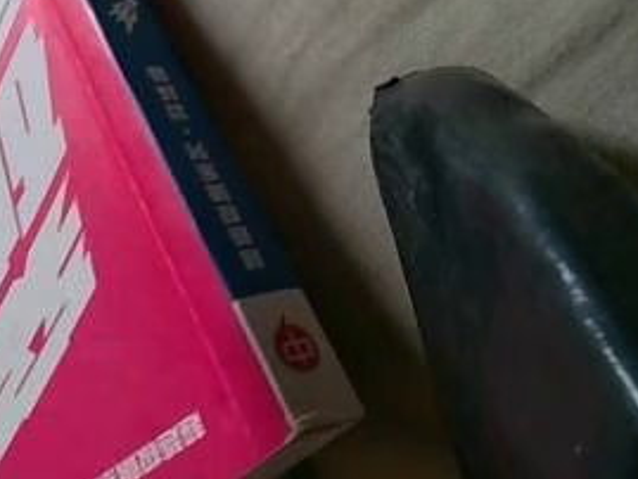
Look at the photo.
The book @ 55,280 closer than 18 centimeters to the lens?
yes
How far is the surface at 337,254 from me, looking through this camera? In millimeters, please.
approx. 117 millimeters
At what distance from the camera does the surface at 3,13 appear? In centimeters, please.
approx. 14 centimeters
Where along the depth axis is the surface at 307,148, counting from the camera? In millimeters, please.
approx. 118 millimeters
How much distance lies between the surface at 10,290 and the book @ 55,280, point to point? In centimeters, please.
approx. 1 centimeter
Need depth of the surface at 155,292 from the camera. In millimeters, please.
approx. 117 millimeters
